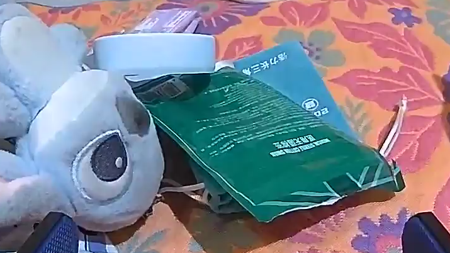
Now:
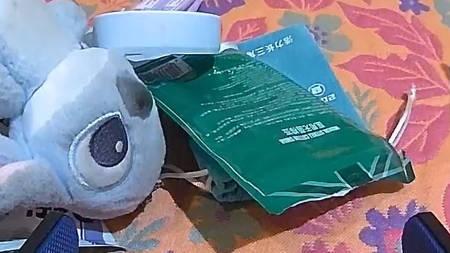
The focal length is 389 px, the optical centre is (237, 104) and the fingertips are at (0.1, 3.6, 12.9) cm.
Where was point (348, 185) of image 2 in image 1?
[337, 194]
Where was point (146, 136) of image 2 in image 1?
[145, 153]
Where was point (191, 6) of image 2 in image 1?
[188, 27]
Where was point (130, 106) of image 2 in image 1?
[129, 124]
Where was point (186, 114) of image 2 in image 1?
[183, 131]
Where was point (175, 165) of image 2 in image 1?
[174, 179]
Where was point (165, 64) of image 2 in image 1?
[163, 83]
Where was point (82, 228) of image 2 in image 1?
[86, 240]
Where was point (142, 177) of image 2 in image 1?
[142, 190]
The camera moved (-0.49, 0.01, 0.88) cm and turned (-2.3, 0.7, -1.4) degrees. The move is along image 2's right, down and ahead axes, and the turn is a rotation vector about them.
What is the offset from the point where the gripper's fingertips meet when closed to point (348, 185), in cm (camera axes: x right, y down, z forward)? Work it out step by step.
Same point in image 1: (337, 194)
Lens distortion: small
With the camera's turn undone = (337, 194) rotated by (2.3, -0.7, 1.4) degrees = (329, 180)
Shift in x = 329 − 348 = -19 px
Pixels from centre = 329 − 237 = 92 px
Depth = (focal length × move right − pixels from centre × move ahead) ÷ shift = (389 × (-0.49) − 92 × 0.88) ÷ (-19) = (-190.61 − 80.96) ÷ (-19) = -271.57 ÷ (-19) = 14.3 cm
Right of the camera ≈ 4.3 cm
Down from the camera ≈ 3.1 cm
From the fingertips = (right, down, depth) − fingertips = (4.3, 3.1, 14.3) − (0.1, 3.6, 12.9) = (4.2, -0.5, 1.4) cm
Is that point where the fingertips would close? maybe
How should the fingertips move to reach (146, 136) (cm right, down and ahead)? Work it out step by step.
Same point in image 1: (145, 153)
Lens distortion: small
With the camera's turn undone = (145, 153) rotated by (2.3, -0.7, 1.4) degrees = (139, 135)
Shift in x = 139 − 146 = -7 px, too small to triangulate
Depth by eye ≈ 14.8 cm
Right of the camera = (x − centre x) × depth ÷ focal length = (146 − 237) × 14.8 ÷ 389 = -3.5 cm
Down from the camera = (y − centre y) × depth ÷ focal length = (136 − 104) × 14.8 ÷ 389 = 1.2 cm
From the fingertips = (right, down, depth) − fingertips = (-3.5, 1.2, 14.8) − (0.1, 3.6, 12.9) = (-3.6, -2.4, 1.9) cm
Is that point where the fingertips would close? no
